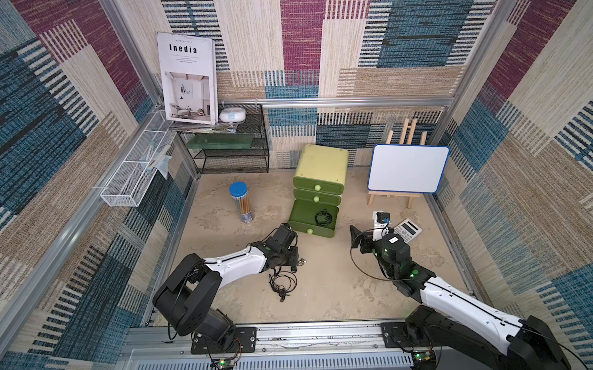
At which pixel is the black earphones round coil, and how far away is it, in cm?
(322, 217), 103.3 cm
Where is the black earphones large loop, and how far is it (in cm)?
(316, 215), 103.5 cm
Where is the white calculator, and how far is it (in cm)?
(409, 231), 98.1 cm
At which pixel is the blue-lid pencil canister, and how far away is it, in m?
(238, 190), 0.887 m
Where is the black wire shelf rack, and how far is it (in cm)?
(245, 150), 116.8 cm
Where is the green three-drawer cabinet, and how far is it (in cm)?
(319, 179), 88.8 cm
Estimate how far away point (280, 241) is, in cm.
70.9
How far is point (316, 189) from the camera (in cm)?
90.6
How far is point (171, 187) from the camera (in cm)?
105.1
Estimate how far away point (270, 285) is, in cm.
85.4
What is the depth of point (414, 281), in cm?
59.3
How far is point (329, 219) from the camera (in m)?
1.022
